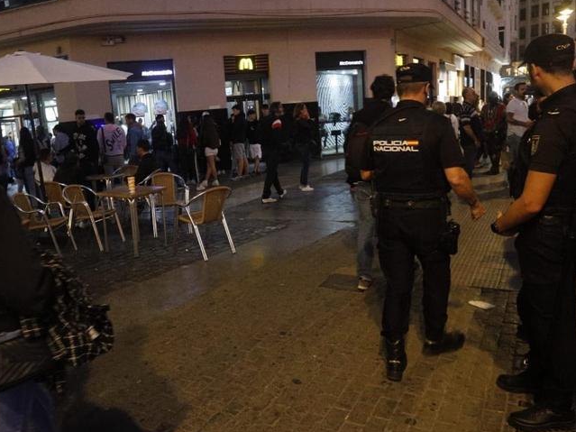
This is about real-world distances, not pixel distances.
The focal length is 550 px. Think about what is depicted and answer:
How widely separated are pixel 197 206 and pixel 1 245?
8464 mm

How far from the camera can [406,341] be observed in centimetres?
434

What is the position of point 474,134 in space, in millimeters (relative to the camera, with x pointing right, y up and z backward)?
(3682, 1622, -11708)

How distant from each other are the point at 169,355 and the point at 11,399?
7.04ft

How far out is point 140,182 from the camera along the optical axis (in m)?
9.04

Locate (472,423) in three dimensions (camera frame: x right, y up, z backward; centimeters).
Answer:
(102, -117, -325)

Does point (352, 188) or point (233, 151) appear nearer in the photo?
point (352, 188)

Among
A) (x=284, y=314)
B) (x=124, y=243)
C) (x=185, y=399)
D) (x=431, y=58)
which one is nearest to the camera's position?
(x=185, y=399)

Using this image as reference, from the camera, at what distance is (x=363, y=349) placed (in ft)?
13.7

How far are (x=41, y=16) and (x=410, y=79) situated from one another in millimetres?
15075

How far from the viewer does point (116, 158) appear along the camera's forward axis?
11812 mm

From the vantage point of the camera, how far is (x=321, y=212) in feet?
31.0

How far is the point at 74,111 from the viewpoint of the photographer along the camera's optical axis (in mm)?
15893

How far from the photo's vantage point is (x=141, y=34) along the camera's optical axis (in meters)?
16.6

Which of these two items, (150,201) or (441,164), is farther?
(150,201)

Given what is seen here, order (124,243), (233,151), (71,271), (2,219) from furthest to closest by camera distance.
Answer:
(233,151), (124,243), (71,271), (2,219)

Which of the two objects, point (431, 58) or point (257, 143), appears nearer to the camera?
point (257, 143)

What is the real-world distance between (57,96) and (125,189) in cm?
1010

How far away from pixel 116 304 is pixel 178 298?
61 cm

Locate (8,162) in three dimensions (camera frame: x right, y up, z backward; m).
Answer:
(-6.82, 1.31, -12.69)

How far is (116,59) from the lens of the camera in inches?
642

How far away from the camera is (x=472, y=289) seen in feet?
18.0

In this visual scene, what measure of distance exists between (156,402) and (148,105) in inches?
602
